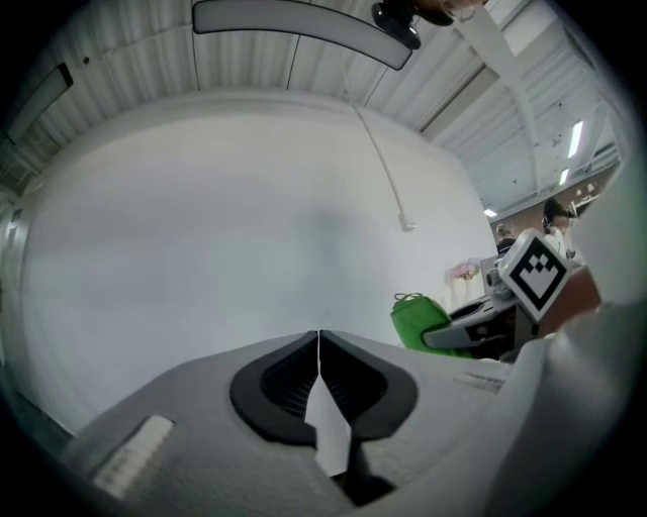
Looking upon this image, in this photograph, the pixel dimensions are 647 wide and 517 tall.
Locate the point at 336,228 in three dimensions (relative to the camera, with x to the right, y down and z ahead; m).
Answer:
(0.067, -0.111, 0.631)

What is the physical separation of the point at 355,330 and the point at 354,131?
46.93 inches

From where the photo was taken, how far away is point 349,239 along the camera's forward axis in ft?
2.09

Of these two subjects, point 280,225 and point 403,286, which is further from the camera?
point 403,286

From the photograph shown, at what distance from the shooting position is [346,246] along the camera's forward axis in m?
0.62

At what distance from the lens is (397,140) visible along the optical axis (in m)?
1.03

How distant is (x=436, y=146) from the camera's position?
1363 mm

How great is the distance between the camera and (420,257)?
75.3 centimetres

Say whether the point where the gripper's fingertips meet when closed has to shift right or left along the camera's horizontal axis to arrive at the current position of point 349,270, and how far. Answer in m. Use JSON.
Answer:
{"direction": "right", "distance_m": 0.109}

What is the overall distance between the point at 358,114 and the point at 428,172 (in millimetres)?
755

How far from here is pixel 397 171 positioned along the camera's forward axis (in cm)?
88.8

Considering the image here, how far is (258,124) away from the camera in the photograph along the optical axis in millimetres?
657

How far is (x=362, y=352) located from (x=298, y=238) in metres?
0.53

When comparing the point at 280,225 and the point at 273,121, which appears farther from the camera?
the point at 273,121

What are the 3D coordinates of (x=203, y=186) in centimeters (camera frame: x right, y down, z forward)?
(-47.3, -28.1, 50.4)

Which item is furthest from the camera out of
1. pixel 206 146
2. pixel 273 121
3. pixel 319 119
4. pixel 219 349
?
pixel 319 119

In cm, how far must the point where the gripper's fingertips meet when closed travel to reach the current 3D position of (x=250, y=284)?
44.9

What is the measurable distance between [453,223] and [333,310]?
119.5 centimetres

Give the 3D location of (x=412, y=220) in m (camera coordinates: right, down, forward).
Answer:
(0.499, -0.186, 0.740)

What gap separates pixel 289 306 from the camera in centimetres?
50.6

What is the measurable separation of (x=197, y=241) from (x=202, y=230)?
1.75 inches

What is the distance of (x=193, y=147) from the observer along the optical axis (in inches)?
20.51

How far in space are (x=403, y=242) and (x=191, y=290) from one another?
939 mm

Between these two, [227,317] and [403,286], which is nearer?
[227,317]

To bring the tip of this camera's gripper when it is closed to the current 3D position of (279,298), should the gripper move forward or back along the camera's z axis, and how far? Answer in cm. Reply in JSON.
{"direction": "forward", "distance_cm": 39.2}

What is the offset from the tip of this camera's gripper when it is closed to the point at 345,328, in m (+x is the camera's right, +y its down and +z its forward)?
(0.087, 0.226, 0.433)

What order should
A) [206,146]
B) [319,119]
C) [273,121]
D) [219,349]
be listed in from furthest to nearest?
[319,119]
[273,121]
[206,146]
[219,349]
